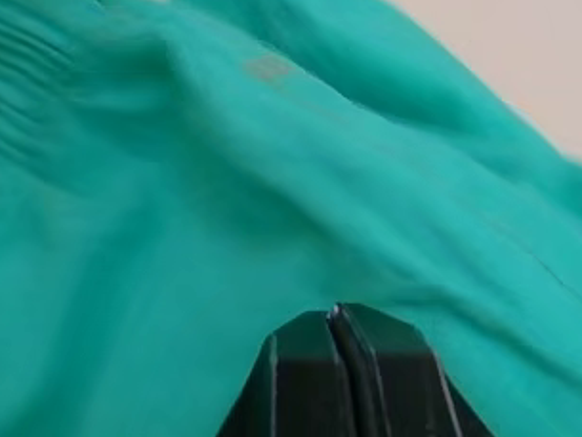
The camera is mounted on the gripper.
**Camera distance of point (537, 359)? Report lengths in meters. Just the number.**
0.112

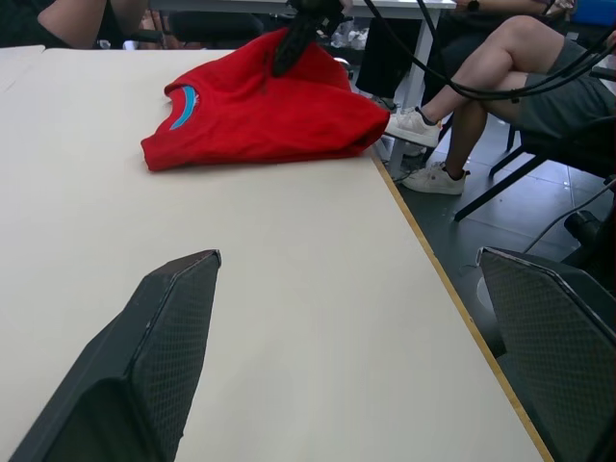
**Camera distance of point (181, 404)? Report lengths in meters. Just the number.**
0.072

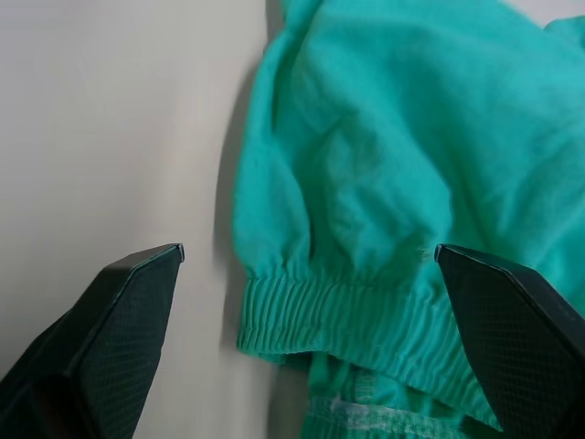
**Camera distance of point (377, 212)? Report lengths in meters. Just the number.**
0.120

